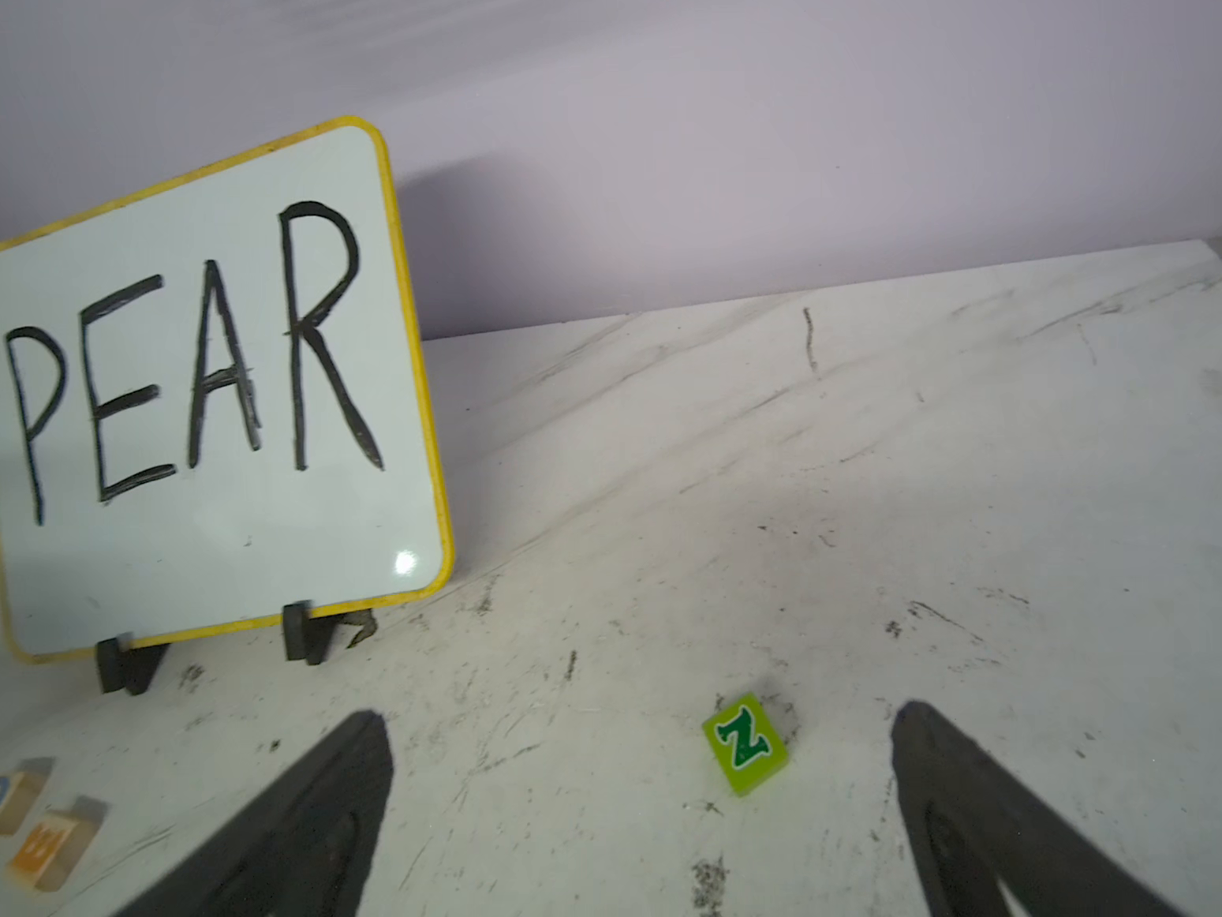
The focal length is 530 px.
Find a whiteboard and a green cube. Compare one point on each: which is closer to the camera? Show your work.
Whiteboard: pixel (220, 480), depth: about 34.4 cm
Green cube: pixel (751, 754), depth: about 23.7 cm
Compare the depths: 23.7 < 34.4
Answer: green cube
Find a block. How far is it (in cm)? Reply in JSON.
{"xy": [5, 800], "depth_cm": 31.7}
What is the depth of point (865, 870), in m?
0.219
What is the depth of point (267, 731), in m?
0.321
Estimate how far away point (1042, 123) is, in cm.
37.2
